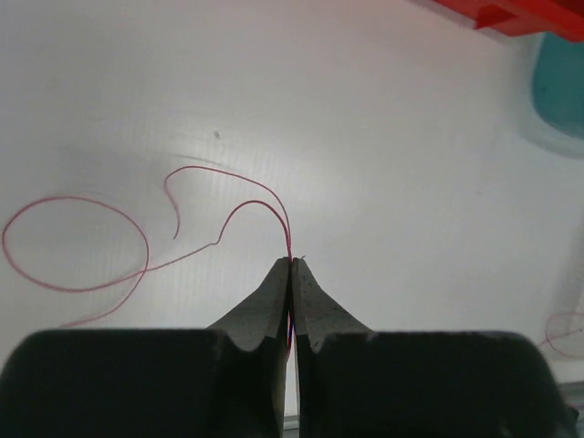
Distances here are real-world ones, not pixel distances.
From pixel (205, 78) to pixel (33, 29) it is 0.110 meters.
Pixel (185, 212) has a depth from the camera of 0.290 meters.
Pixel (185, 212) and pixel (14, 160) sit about 0.119 meters from each other.
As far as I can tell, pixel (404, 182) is 0.360 meters from the camera.
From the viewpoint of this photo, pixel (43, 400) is 0.029 meters away.
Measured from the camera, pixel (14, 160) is 0.240 meters away.
